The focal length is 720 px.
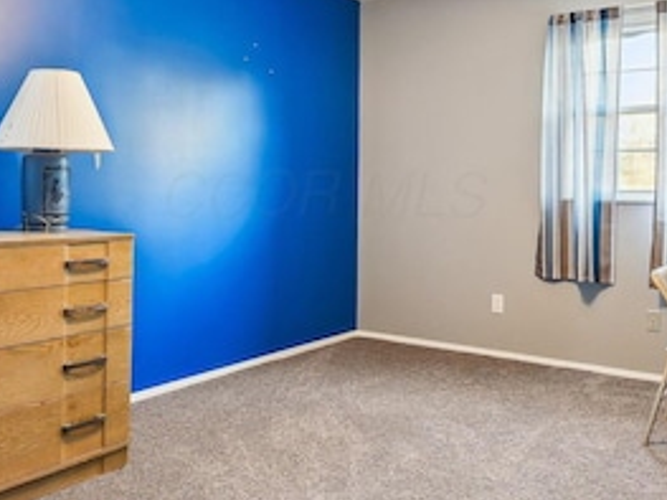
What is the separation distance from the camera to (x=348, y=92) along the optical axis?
5065mm

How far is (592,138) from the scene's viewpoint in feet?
13.6

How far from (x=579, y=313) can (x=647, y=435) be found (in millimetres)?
1328

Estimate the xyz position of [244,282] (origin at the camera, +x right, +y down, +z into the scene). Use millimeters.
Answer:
(-531, 180, 4305)

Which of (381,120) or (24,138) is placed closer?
(24,138)

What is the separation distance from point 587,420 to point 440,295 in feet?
5.42

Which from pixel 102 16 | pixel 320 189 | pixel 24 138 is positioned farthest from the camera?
pixel 320 189

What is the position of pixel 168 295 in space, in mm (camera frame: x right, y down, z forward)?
(-869, 226, 3796)

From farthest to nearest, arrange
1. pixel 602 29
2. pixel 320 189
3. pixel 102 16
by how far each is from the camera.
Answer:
pixel 320 189, pixel 602 29, pixel 102 16

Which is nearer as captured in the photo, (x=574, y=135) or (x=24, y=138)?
(x=24, y=138)

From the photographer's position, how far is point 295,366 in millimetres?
4362

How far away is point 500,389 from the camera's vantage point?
3932 millimetres

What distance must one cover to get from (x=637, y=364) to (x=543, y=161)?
1.28 metres

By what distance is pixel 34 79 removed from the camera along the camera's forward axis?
264 cm

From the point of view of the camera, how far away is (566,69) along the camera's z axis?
4197 millimetres

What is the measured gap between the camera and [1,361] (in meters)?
2.30

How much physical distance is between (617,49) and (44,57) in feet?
10.0

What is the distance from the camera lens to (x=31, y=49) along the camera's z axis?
3014 mm

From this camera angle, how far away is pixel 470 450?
3.03m

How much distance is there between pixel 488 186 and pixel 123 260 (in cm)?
273

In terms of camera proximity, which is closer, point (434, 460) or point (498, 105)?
point (434, 460)

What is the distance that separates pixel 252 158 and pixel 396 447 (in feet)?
6.55

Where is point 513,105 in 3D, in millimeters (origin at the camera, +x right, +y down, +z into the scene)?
(1143, -934, 4520)
